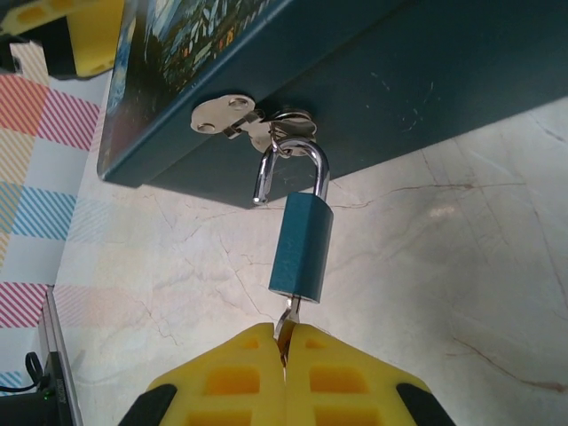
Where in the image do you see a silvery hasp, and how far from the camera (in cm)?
[235, 116], 9.2 cm

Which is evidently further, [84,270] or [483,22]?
[84,270]

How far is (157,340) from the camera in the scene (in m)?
0.245

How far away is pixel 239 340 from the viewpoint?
0.082m

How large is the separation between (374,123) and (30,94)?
67.6 cm

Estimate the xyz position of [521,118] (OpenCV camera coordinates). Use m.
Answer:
(0.067, -0.027, 0.096)

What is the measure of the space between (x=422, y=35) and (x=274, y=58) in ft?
0.103

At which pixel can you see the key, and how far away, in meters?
(286,322), 0.088 meters

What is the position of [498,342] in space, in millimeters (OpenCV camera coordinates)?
(57, 33, 90)

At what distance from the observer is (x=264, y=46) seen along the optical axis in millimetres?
70

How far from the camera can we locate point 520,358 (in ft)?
0.281

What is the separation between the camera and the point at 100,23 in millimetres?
200

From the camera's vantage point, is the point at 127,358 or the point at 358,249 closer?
the point at 358,249

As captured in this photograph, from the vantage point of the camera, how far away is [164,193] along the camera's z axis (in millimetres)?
288

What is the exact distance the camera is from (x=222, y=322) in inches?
7.39

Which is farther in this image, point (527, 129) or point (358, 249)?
point (358, 249)

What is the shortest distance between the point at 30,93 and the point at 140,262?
1.563 ft

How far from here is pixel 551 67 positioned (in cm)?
8.0

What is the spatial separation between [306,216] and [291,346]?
3.0 centimetres

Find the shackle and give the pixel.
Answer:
(306, 160)

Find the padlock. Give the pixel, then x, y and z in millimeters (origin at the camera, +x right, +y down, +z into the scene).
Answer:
(302, 249), at (5, 9, 84)
